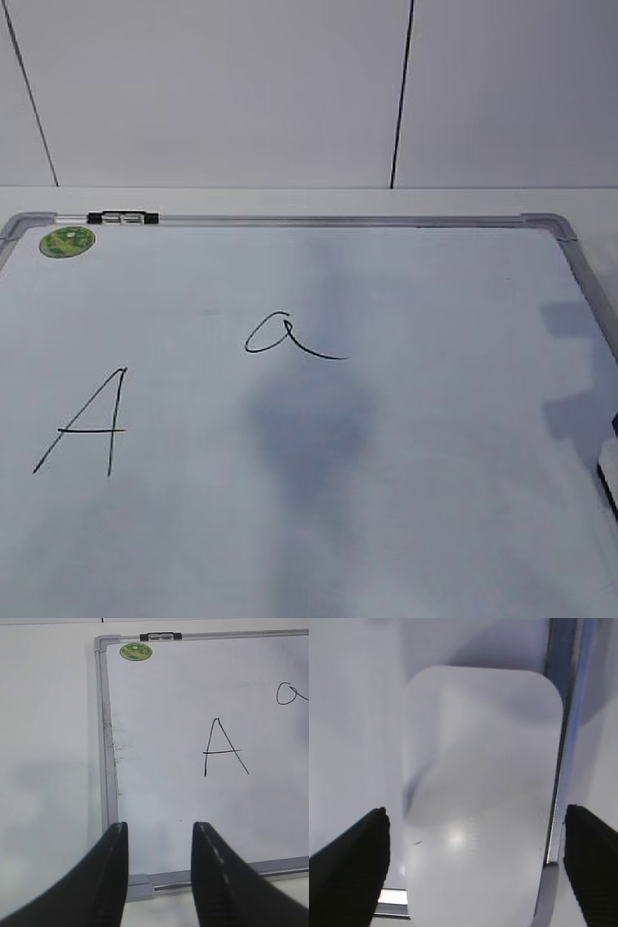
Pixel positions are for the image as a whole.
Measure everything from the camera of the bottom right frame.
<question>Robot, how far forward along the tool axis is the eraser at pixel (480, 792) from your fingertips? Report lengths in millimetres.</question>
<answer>12</answer>
